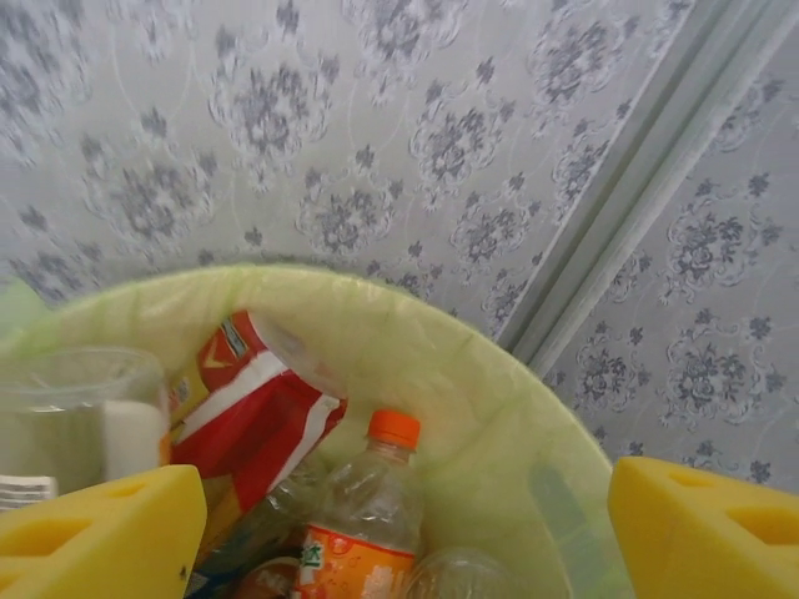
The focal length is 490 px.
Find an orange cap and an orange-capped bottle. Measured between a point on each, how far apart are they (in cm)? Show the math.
Orange cap: pixel (390, 427), depth ~ 28.6 cm
Orange-capped bottle: pixel (362, 542), depth ~ 24.6 cm
Offset across the image ~ 5.0 cm
Depth offset = 28.6 - 24.6 = 4.0 cm
Total distance = sqrt(offset across the image**2 + depth offset**2) = sqrt(5.0**2 + 4.0**2) = 6.4 cm
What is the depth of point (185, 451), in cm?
21.4
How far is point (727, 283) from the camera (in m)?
0.31
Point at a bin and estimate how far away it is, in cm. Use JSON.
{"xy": [514, 474], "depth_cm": 25.5}
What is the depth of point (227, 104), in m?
0.25
